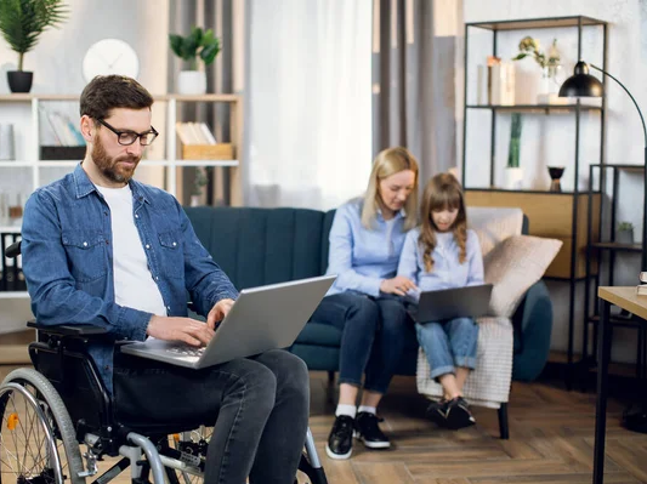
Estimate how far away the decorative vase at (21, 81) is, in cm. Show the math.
Edge pixels: (7, 81), (33, 81)
Actual size ≈ 12.4 cm
Size in pixels = 33 − 7 = 26 px
Focal length ≈ 950 px
Distance = focal length × actual size ÷ size in pixels = 950 × 12.4 ÷ 26 = 453.1 cm
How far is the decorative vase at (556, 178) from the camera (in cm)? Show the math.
Edge pixels: (556, 165), (556, 192)
Actual size ≈ 12.0 cm
Size in pixels = 192 − 165 = 27 px
Distance = focal length × actual size ÷ size in pixels = 950 × 12.0 ÷ 27 = 422.2 cm
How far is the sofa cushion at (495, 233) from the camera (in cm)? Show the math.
Edge pixels: (468, 224), (523, 224)
Actual size ≈ 22.6 cm
Size in pixels = 523 − 468 = 55 px
Distance = focal length × actual size ÷ size in pixels = 950 × 22.6 ÷ 55 = 390.4 cm
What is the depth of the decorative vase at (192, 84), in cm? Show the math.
Edge pixels: (177, 82), (206, 82)
Actual size ≈ 14.6 cm
Size in pixels = 206 − 177 = 29 px
Distance = focal length × actual size ÷ size in pixels = 950 × 14.6 ÷ 29 = 478.3 cm
